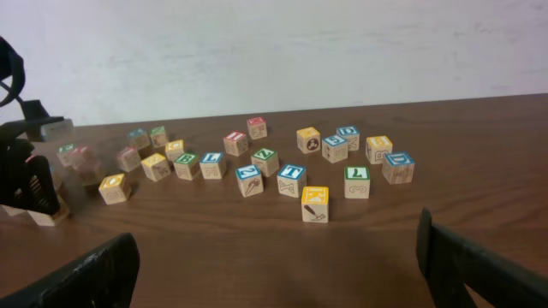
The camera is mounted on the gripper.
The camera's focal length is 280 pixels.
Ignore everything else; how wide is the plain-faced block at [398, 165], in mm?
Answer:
37 mm
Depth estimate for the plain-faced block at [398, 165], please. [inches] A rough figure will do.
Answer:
14 in
